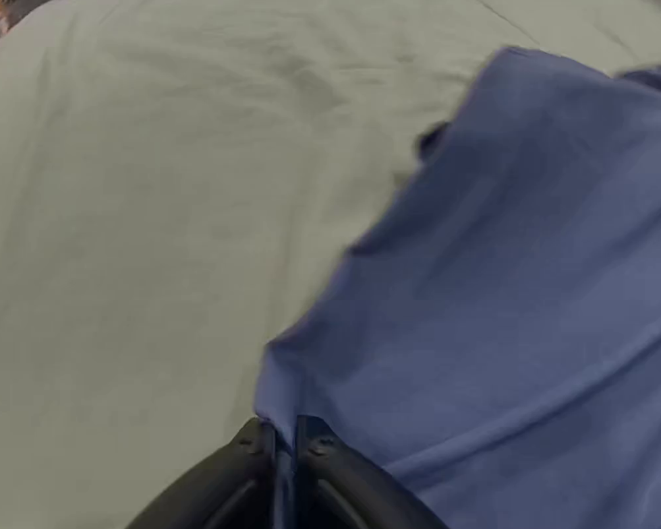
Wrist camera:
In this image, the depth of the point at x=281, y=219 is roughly 0.166 metres.
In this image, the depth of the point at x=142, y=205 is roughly 0.176 metres.
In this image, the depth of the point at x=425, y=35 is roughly 0.281 metres.
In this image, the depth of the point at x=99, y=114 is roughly 0.232 metres.
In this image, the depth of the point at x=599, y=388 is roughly 0.139 metres.
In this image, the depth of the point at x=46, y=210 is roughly 0.180 metres.
